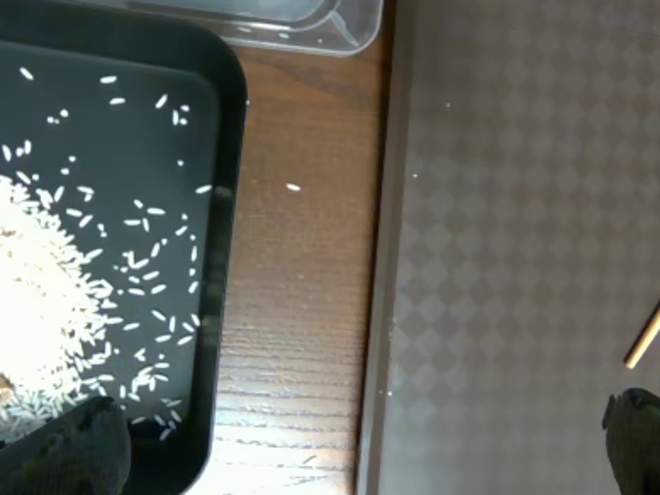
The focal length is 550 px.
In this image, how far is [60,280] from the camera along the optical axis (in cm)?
24.0

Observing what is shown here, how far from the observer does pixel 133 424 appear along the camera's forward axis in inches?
9.86

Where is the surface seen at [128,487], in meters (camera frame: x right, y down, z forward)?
(-0.083, 0.098, 0.234)

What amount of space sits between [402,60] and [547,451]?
22.0 centimetres

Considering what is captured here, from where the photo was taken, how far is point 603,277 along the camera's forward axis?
0.293m

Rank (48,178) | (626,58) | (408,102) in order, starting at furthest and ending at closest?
1. (626,58)
2. (408,102)
3. (48,178)

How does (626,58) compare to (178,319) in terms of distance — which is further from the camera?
(626,58)

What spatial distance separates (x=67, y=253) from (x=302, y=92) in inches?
4.91

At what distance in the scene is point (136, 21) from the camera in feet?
0.677

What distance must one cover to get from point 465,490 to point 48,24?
28.8cm

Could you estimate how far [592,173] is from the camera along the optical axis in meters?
0.287

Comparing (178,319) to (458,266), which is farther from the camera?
(458,266)

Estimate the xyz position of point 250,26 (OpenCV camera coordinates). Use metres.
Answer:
(-0.035, -0.099, 0.245)

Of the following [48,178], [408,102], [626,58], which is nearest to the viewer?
[48,178]

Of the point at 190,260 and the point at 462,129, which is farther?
the point at 462,129

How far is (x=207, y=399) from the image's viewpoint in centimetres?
24.2

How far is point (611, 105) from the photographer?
0.938 ft

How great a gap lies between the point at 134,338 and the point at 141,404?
0.030 metres

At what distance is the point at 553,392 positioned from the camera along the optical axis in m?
0.293

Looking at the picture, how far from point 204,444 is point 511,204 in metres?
0.185

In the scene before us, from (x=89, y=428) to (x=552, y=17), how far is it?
28.2 cm

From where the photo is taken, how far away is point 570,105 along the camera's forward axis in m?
0.281

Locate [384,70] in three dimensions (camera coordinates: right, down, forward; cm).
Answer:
(2.6, -8.5, 26.1)
